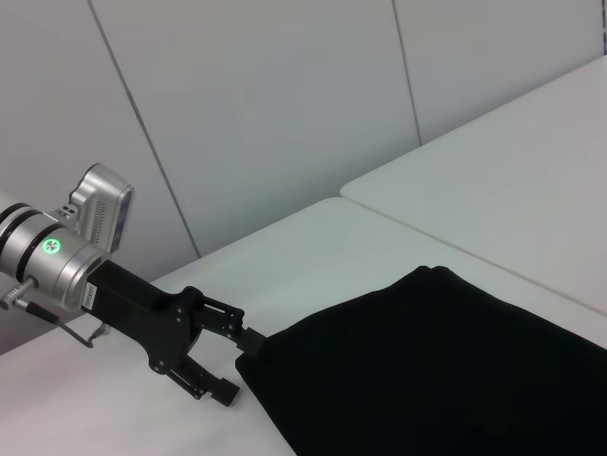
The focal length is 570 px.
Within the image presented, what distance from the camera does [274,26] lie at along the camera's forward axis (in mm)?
775

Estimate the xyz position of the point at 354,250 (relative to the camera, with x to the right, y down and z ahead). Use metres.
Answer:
(0.053, 0.024, 0.679)

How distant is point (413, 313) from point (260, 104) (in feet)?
1.332

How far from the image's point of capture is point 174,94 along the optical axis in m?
0.756

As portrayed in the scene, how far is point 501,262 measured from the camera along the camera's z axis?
0.571 m

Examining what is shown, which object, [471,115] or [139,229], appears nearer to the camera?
[139,229]

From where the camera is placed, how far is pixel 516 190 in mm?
691

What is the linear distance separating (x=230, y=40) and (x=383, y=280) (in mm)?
386

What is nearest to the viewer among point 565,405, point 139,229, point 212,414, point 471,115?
point 565,405

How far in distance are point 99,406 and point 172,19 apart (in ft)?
1.521

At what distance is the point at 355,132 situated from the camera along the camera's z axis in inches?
34.67

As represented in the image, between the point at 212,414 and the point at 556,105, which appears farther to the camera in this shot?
the point at 556,105

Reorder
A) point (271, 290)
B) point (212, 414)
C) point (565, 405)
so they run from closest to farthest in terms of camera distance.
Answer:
point (565, 405) < point (212, 414) < point (271, 290)

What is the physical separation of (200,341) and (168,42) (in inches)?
15.02

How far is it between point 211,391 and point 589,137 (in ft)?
1.921

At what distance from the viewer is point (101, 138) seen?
0.739 meters

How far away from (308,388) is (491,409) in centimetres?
15.0

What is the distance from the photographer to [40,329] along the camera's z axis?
0.759m

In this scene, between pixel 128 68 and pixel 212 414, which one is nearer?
pixel 212 414

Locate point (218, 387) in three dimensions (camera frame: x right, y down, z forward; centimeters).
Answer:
(-7.8, 13.5, 49.7)

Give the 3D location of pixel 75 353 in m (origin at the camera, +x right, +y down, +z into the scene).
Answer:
(-0.264, 0.140, 0.654)

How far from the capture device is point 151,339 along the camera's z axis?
1.487 ft

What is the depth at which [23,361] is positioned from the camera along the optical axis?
0.675 m
